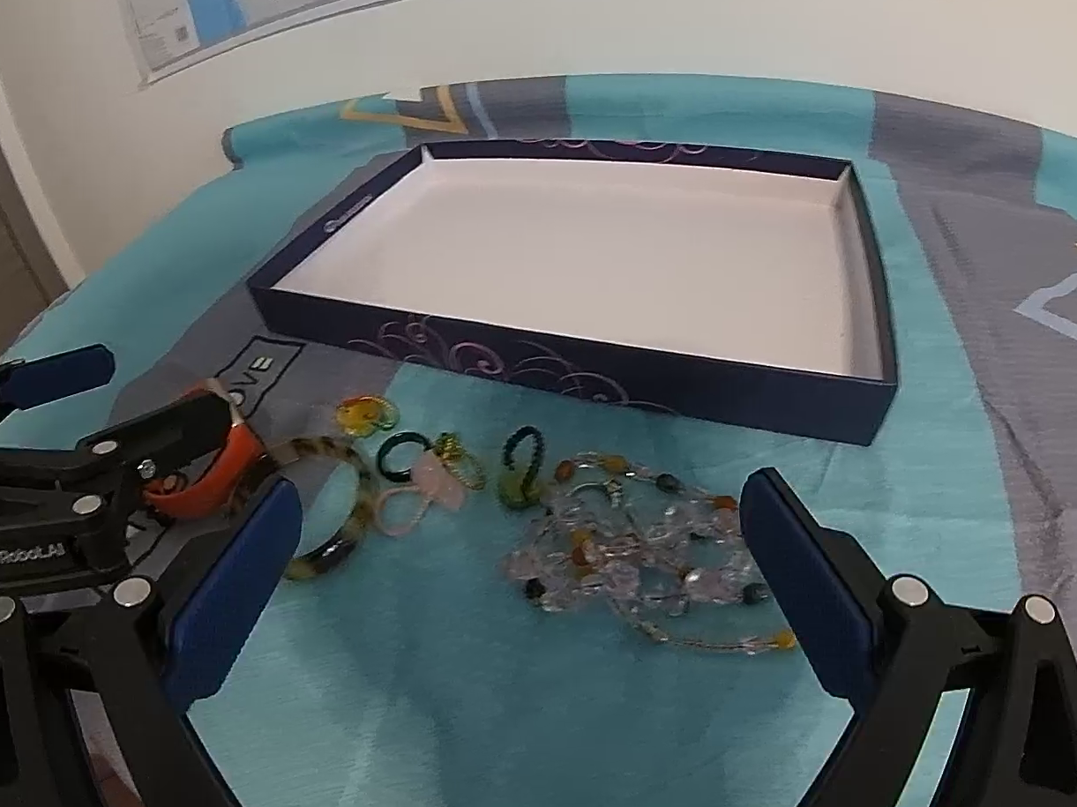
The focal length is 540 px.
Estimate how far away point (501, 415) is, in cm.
20.9
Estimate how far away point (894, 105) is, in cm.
32.2
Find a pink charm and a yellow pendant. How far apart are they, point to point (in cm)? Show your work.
Pink charm: pixel (416, 496), depth ≈ 18.5 cm
Yellow pendant: pixel (362, 413), depth ≈ 21.0 cm
Gap in the image plane ≈ 3.7 cm
Depth gap = 21.0 - 18.5 = 2.5 cm
Straight-line distance = √(gap in the image plane² + depth gap²) = √(3.7² + 2.5²) = 4.5 cm
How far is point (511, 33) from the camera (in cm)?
42.4
